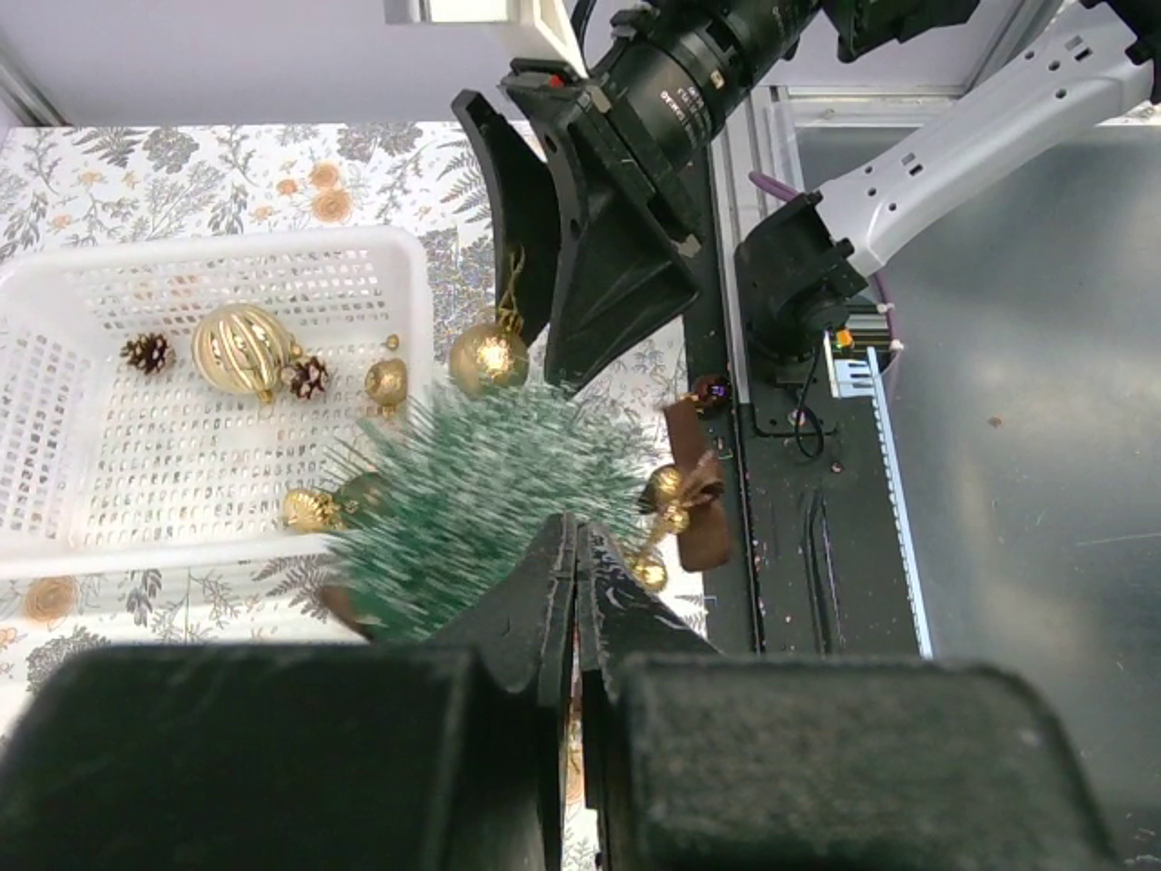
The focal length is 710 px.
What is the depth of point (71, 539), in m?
0.57
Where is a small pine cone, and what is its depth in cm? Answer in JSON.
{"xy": [151, 352], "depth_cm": 61.0}
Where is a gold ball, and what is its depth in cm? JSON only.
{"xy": [385, 381], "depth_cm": 59.0}
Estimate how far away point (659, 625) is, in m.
0.09
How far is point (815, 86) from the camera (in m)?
0.77
